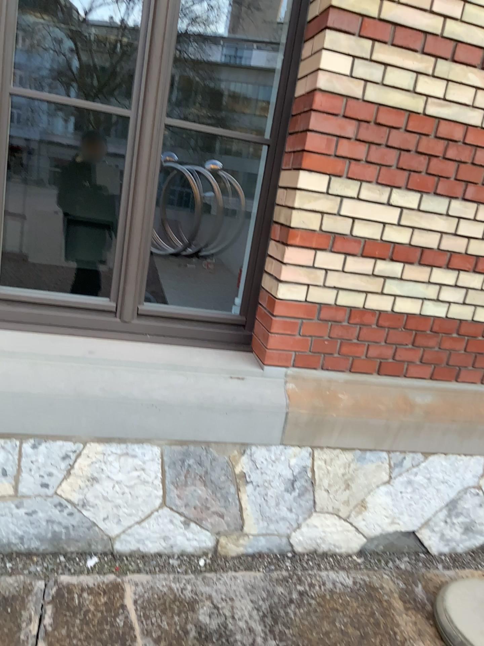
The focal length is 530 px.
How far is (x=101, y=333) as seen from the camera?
2.21 meters

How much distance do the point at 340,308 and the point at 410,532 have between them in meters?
1.16

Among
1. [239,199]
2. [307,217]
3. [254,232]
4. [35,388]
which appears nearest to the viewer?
[35,388]

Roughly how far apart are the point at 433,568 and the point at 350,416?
0.82m

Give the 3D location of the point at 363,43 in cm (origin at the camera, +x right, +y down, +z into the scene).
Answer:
(44, -99, 195)

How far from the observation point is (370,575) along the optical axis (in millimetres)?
2279

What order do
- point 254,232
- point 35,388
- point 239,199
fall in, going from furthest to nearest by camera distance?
point 239,199
point 254,232
point 35,388

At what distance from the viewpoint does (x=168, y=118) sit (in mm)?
2180

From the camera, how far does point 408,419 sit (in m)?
2.32

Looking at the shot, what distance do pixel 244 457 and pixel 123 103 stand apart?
1.48 meters

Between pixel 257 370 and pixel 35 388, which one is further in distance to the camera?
pixel 257 370

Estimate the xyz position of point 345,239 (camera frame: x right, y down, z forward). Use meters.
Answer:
(0.41, -0.30, 2.13)

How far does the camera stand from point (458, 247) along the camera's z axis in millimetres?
2244

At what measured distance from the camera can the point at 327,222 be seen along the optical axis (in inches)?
82.6

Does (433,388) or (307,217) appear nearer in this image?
(307,217)

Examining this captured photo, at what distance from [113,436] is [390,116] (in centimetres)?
161

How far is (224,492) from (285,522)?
0.33 metres

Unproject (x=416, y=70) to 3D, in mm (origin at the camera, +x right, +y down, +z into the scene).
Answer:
(656, -919, 2006)

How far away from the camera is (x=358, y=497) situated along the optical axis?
7.75 feet

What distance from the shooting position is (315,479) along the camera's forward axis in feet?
7.50

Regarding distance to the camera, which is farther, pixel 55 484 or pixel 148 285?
pixel 148 285

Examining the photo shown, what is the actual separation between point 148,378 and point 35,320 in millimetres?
540

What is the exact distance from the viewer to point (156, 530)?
2.19 m
